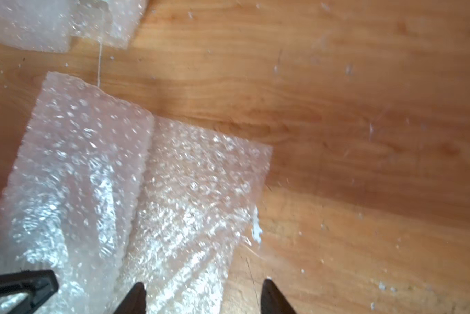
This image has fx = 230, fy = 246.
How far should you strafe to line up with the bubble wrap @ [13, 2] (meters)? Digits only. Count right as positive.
-0.159
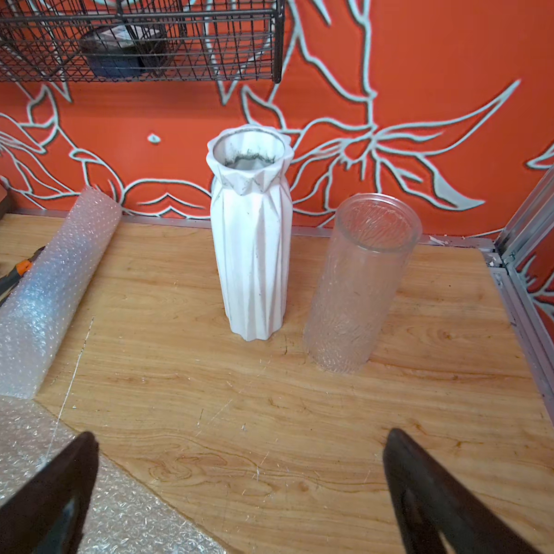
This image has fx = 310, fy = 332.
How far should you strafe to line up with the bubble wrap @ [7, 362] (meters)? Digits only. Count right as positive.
-0.268
